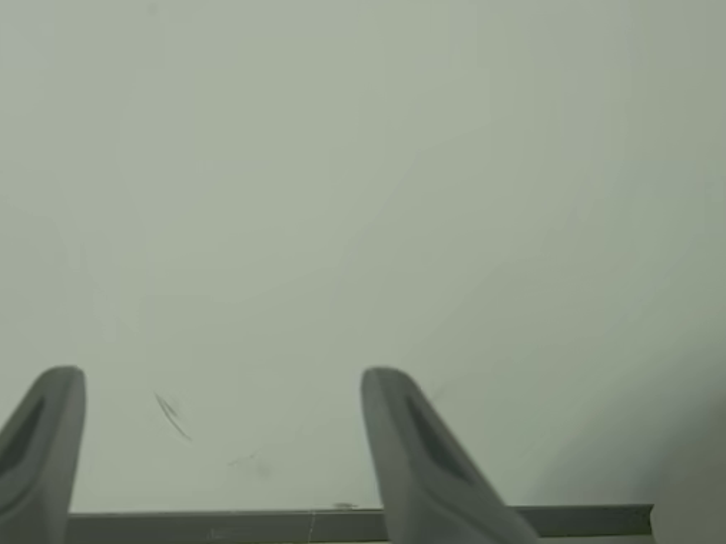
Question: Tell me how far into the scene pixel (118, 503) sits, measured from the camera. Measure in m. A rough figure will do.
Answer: 0.66 m

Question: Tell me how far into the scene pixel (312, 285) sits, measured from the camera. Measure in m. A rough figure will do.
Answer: 0.60 m

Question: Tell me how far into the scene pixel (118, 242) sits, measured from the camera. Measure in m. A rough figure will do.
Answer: 0.53 m

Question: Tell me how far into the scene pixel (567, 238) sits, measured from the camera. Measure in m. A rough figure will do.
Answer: 0.63 m

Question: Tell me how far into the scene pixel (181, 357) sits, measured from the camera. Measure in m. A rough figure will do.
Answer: 0.60 m

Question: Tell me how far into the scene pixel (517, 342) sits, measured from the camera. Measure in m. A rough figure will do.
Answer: 0.67 m

